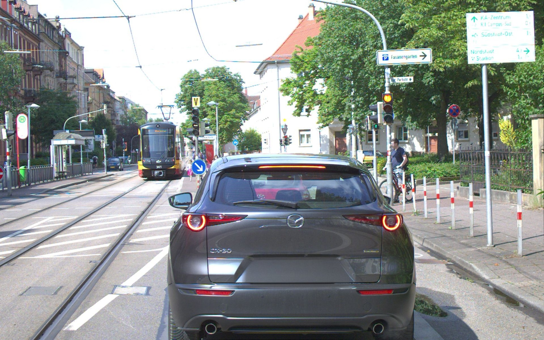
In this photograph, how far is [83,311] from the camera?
370 inches

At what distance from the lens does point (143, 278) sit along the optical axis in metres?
11.9

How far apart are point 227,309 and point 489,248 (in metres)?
9.05

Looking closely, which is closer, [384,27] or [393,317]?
[393,317]

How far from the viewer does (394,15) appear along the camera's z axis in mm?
43625

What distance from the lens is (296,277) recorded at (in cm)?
660

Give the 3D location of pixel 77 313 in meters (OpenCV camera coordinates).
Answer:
(-1.86, 1.40, 9.33)

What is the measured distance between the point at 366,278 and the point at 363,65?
40433 mm

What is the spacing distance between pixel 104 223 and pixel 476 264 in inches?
410

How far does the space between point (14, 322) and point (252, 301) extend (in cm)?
333

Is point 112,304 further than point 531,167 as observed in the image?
No

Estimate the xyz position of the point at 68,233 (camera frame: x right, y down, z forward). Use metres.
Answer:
(-3.92, 1.29, 18.91)

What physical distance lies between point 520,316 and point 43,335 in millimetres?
4585

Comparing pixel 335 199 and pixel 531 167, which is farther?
pixel 531 167

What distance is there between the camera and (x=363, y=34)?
46.5m

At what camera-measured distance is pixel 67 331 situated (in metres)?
8.37

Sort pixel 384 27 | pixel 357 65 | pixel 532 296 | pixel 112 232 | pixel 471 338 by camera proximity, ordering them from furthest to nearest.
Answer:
pixel 357 65 → pixel 384 27 → pixel 112 232 → pixel 532 296 → pixel 471 338

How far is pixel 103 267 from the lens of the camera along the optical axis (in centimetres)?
1312

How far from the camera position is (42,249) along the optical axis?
15894 mm

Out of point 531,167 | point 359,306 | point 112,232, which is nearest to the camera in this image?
point 359,306

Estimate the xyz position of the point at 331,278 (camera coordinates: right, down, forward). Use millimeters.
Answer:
(413, 745, 6508)

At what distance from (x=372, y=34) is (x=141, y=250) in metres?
32.6

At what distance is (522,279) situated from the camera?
11921mm
